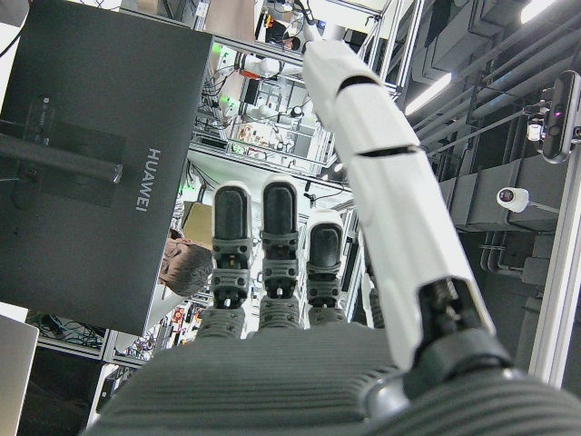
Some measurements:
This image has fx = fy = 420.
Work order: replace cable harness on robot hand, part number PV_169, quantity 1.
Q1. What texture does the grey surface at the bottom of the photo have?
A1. It is covered in fine parallel ridges.

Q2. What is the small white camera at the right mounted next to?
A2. a tall white post

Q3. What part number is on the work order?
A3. The part number is PV_169.

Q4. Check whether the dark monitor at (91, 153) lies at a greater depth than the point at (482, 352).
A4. yep

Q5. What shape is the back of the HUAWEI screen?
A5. a flat rectangle

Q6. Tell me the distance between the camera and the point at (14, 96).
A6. around 69.1 cm

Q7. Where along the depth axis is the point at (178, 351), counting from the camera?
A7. around 10.9 cm

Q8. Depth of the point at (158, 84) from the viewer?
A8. around 69.5 cm

